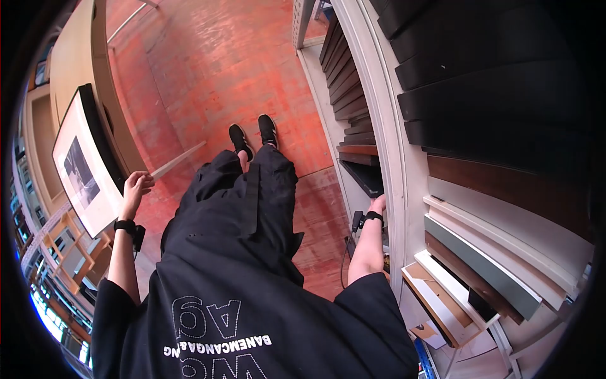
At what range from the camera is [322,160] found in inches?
51.33

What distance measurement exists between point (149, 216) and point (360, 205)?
1746 millimetres

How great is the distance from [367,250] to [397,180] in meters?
0.231

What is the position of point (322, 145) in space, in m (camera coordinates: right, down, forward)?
(0.108, -0.255, 1.255)

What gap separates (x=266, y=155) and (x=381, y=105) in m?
0.512

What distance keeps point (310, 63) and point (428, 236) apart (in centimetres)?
94.8

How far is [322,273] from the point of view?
1646mm

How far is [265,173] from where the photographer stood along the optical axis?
57.9cm

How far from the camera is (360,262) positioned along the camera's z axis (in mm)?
413

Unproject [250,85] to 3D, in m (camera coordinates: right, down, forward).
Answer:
(-0.345, -0.612, 1.048)

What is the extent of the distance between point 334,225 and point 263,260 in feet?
4.296

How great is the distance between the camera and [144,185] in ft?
1.248

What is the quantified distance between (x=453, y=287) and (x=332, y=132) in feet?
3.144

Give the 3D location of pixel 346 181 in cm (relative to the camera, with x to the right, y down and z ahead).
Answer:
(24.7, -2.3, 118.9)

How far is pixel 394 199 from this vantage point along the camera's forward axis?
29.6cm

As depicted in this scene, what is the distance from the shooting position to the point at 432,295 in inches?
9.94

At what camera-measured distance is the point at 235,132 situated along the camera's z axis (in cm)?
112.2

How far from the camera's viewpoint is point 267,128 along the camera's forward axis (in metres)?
1.115
